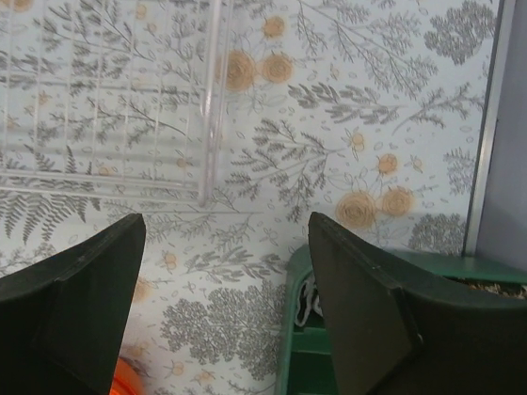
In the pointing direction, the distance still to close between the jaws and the dish rack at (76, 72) is 225 millimetres.
The dark green compartmented tray at (305, 371) is located 266 millimetres from the end effector's fingertips.
Aligning the TCP with the dish rack requires a shift to the left.
